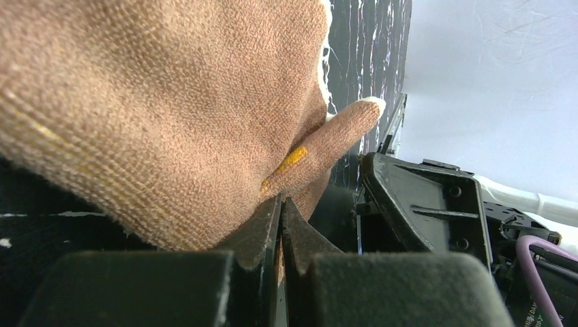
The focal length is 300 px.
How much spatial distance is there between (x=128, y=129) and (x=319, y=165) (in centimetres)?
9.9

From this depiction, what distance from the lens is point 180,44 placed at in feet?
0.26

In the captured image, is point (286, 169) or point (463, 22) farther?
point (463, 22)

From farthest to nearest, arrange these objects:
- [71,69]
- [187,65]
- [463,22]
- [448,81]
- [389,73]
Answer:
[448,81], [463,22], [389,73], [187,65], [71,69]

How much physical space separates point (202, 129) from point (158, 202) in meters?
0.03

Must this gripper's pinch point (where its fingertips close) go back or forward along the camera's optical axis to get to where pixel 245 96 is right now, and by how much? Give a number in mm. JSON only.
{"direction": "back", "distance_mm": 41}

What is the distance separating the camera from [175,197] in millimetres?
86

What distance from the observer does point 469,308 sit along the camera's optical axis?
3.0cm

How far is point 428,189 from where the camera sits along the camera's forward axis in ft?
0.54

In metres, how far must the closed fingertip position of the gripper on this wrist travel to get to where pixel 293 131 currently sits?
0.04

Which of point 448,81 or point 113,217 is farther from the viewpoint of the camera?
point 448,81

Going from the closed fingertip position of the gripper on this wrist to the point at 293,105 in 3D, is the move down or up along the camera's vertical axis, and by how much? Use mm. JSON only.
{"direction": "up", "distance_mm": 46}

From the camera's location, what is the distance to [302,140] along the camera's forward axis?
0.16 meters

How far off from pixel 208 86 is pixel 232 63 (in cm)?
1.3

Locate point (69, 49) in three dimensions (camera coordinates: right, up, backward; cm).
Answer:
(-4.5, 2.5, -6.1)

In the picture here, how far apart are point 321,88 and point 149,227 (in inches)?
4.76

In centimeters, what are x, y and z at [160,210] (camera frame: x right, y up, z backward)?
(-3.5, -1.3, -8.3)

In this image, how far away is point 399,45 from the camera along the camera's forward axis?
1.713 feet

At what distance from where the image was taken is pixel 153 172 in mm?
78

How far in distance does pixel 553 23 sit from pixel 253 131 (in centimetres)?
70.5

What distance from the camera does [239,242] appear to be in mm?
87

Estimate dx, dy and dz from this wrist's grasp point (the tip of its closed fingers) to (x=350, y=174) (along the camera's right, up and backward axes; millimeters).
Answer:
(76, 9, -181)

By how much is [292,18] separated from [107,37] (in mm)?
76

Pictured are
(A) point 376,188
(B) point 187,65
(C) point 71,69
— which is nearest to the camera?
(C) point 71,69

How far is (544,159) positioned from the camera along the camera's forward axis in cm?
67.5

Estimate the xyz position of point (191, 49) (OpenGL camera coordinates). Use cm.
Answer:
(-2.6, 3.3, -8.2)
